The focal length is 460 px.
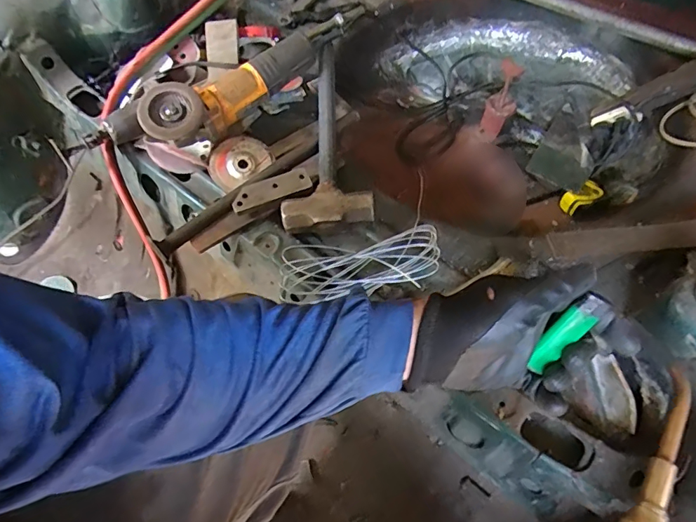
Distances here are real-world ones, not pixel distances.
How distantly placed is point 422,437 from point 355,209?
31.8 centimetres

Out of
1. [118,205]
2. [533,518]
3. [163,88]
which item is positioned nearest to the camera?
[533,518]

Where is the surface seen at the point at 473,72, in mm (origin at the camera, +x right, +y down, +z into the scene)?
(274, -409, 1007)

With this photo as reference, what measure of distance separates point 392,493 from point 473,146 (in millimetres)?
622

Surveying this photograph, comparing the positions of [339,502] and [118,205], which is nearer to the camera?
[339,502]

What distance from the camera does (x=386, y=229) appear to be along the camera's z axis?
67.5cm

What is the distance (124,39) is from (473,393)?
836 mm

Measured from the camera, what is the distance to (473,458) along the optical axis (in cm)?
57.7

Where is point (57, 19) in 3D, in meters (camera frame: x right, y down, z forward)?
(-0.484, -0.404, 0.774)

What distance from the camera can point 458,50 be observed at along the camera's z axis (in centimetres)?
105.4

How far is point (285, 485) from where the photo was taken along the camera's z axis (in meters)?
0.432

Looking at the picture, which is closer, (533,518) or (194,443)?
(194,443)

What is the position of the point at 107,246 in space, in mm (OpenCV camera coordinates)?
(-479, -29, 925)

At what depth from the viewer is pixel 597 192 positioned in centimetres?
81.8

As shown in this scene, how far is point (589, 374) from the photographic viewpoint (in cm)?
55.1

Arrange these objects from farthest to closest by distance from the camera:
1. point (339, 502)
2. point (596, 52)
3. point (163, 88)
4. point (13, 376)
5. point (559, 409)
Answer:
point (596, 52) > point (339, 502) > point (163, 88) > point (559, 409) > point (13, 376)

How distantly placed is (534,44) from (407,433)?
2.858 feet

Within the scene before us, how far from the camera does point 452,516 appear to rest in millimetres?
639

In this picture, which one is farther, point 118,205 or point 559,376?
point 118,205

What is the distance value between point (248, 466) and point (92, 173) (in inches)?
27.60

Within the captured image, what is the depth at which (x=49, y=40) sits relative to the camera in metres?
0.801

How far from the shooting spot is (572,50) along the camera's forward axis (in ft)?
3.278
